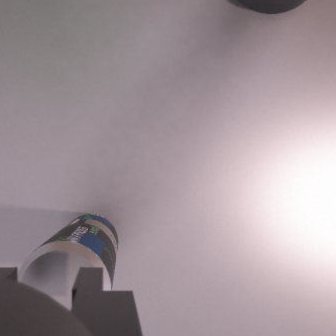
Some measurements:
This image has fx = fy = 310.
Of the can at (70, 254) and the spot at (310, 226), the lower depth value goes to the can at (70, 254).
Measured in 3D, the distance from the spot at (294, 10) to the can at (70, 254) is 301 millimeters.
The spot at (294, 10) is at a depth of 319 millimeters.
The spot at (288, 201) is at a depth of 312 millimeters.
